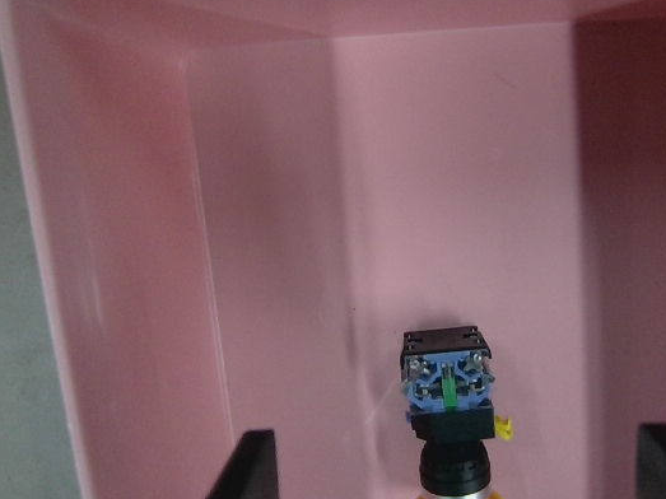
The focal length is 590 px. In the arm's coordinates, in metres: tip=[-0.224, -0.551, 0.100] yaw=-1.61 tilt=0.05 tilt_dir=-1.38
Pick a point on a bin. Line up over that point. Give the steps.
Bin: at (308, 143)
Going straight down, the gripper lands at: (432, 360)
Offset right in the picture ≈ -0.046 m
Offset up in the picture ≈ 0.086 m
Picture right, in the arm's axes = (cos(yaw), sin(yaw)) = (cos(-1.61), sin(-1.61)) = (-0.039, -0.999)
Picture up, in the arm's axes = (-sin(yaw), cos(yaw)) = (0.999, -0.039)
Move = offset right · picture right + offset up · picture up = -0.046 · (-0.039, -0.999) + 0.086 · (0.999, -0.039) = (0.088, 0.043) m
Target = tip + move = (-0.224, -0.551) + (0.088, 0.043) = (-0.136, -0.508) m
Distance to move = √(0.088² + 0.043²) = 0.098 m
Lined up already (within 0.02 m)? 0.098 ≥ 0.02, so no
